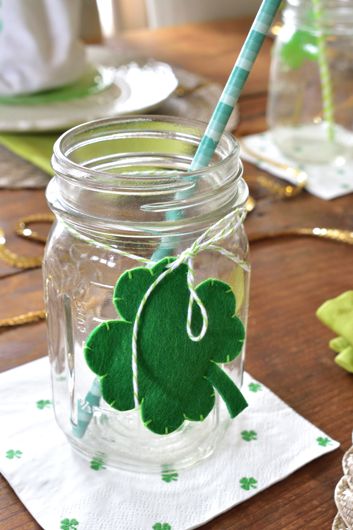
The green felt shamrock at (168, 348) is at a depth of 12 in.
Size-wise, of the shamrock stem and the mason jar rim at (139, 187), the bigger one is the mason jar rim.
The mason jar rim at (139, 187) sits 12 in from the camera.
